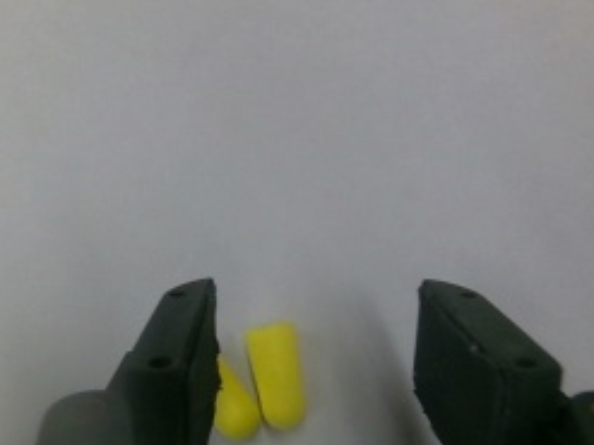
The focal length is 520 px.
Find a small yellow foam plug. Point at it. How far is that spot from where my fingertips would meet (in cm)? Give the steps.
Where the fingertips would meet: at (312, 318), depth ≈ 11.2 cm
Small yellow foam plug: at (272, 342), depth ≈ 12.5 cm
Forward = object depth − fingertip depth = 12.5 − 11.2 = 1.3 cm
Right of the fingertips ≈ -0.8 cm
Down from the fingertips ≈ 0.7 cm
Distance = √(forward² + right² + down²) = √(1.3² + (-0.8)² + 0.7²) = 1.7 cm
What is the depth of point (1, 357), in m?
0.143
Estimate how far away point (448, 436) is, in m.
0.088
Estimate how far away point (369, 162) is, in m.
0.148
